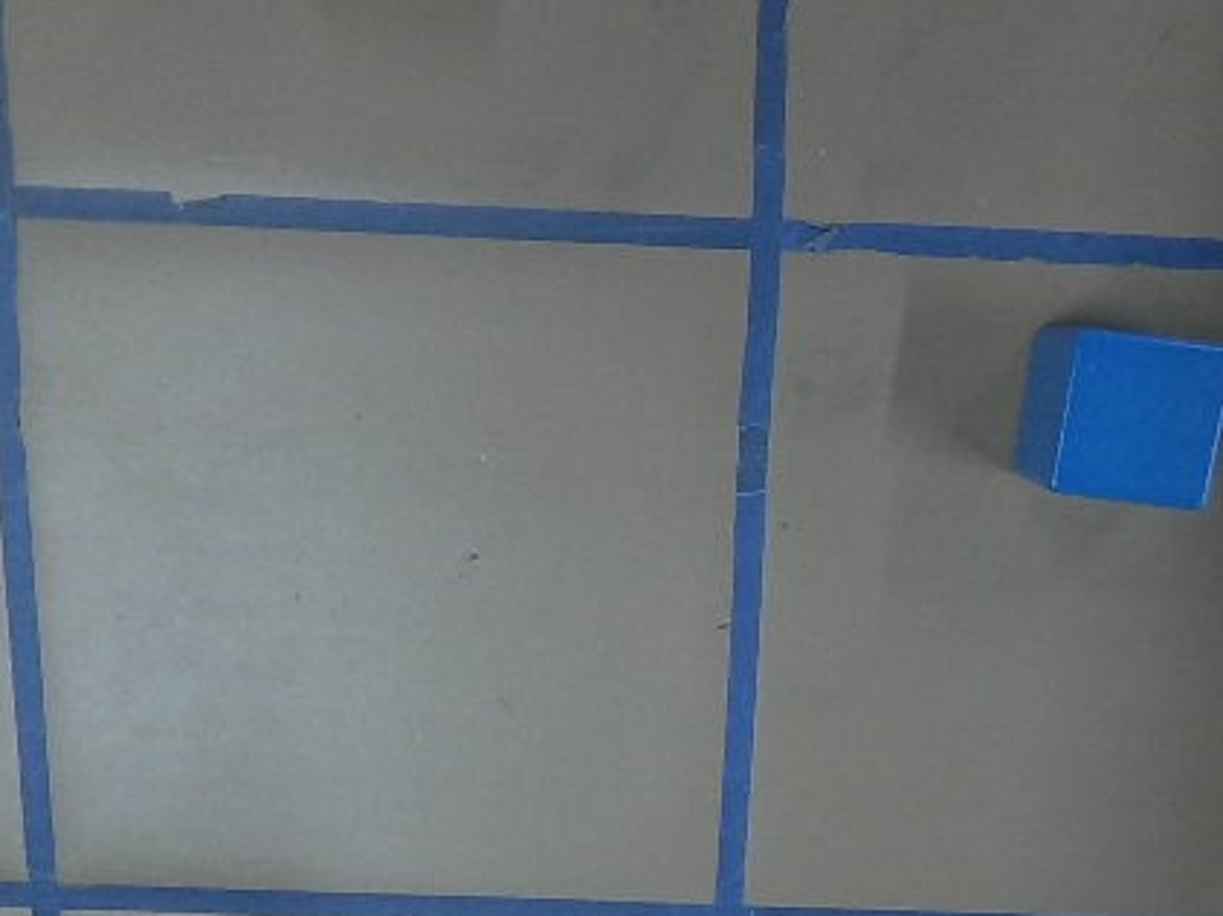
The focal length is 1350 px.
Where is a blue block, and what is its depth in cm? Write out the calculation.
Position in the image: (1128, 407)
Endpoints: (1028, 404), (1220, 429)
Size in pixels = √((1220 − 1028)² + (429 − 404)²) = 194 px
Actual size ≈ 6.0 cm
Depth = focal length × actual size ÷ size in pixels = 1350 × 6.0 ÷ 194 = 41.8 cm
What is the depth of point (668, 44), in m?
0.425
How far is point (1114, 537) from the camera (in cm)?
46.4
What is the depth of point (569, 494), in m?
0.457
